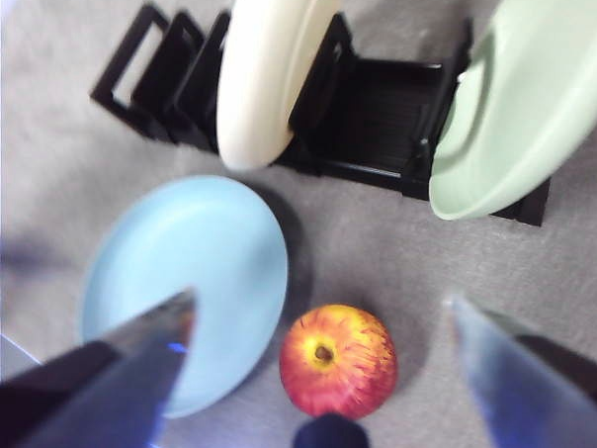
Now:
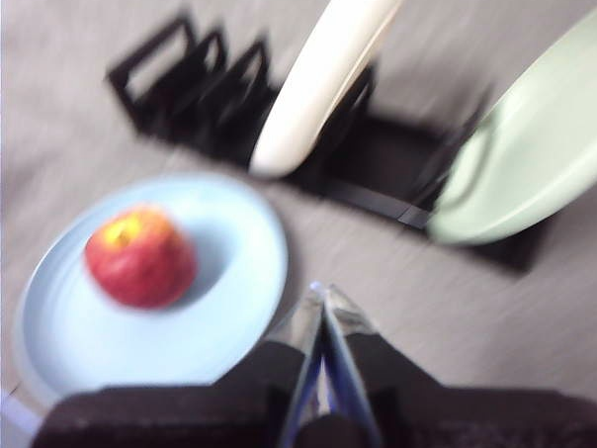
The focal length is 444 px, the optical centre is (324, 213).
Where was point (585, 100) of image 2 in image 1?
[577, 20]
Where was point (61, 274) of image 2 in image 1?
[104, 293]
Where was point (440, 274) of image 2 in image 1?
[446, 238]
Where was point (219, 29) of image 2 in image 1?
[185, 10]
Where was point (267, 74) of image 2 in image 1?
hidden
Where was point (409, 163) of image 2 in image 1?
[406, 114]
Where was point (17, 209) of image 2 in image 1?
[61, 233]
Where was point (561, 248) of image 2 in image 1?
[582, 186]
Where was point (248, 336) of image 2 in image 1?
[265, 331]
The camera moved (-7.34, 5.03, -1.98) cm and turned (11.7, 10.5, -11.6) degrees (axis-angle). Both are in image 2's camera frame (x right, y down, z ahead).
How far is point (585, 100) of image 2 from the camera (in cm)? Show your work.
Same point in image 1: (577, 20)
Lens distortion: small
With the camera's turn undone = (577, 20) rotated by (-11.7, -10.5, 11.6) degrees = (489, 170)
Disparity in x = 489 - 585 = -96 px
Pixels from centre = 489 - 324 = 165 px
Depth = (focal length * move right - pixels from centre * move ahead) / disparity = (444 * (-7.34) - 165 * (-1.98)) / (-96) = (-3258.96 - (-326.7)) / (-96) = -2932.26 / (-96) = 30.5 cm
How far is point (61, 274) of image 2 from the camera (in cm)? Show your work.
Same point in image 1: (104, 293)
Lens distortion: small
With the camera's turn undone = (104, 293) rotated by (-11.7, -10.5, 11.6) degrees = (-49, 343)
Disparity in x = -49 - 61 = -110 px
Pixels from centre = -49 - 324 = -373 px
Depth = (focal length * move right - pixels from centre * move ahead) / disparity = (444 * (-7.34) - (-373) * (-1.98)) / (-110) = (-3258.96 - 738.54) / (-110) = -3997.5 / (-110) = 36.3 cm
